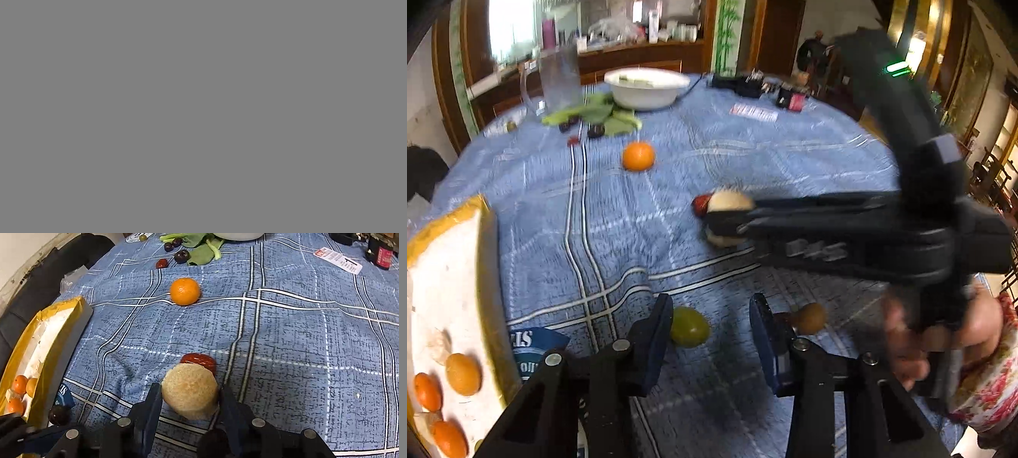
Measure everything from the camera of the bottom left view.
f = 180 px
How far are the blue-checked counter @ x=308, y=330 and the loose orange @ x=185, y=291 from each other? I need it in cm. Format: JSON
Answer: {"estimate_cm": 13.7}
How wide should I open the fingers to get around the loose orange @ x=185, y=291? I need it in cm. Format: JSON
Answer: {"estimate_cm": 3.6}
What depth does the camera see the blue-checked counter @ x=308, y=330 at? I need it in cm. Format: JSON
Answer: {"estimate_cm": 13.9}
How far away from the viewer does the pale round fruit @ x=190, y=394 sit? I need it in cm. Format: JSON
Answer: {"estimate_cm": 10.7}
